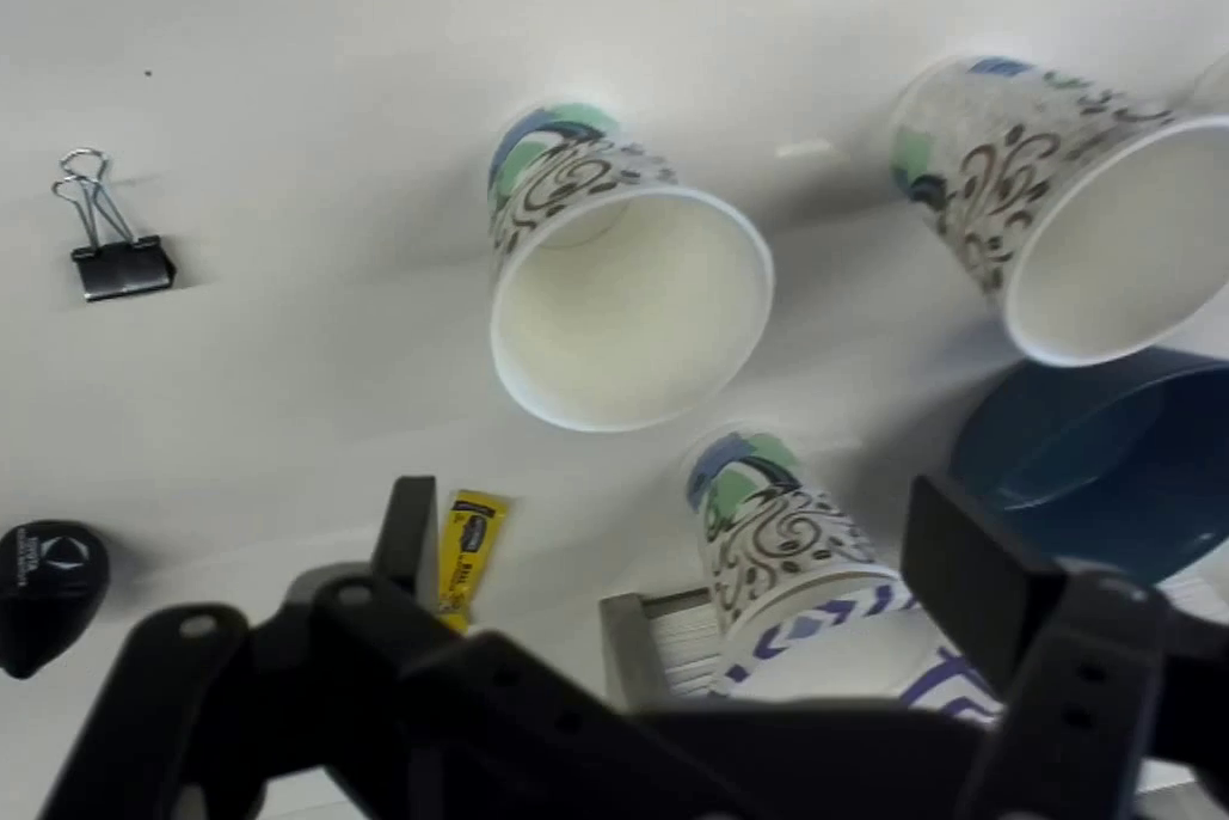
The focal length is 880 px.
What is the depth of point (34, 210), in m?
0.332
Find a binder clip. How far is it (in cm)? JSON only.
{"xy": [127, 268], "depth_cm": 34.0}
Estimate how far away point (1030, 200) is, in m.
0.278
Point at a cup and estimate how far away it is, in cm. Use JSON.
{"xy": [1065, 190], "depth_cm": 26.5}
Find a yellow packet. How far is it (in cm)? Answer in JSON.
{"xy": [477, 511], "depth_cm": 46.1}
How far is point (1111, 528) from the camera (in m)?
0.514
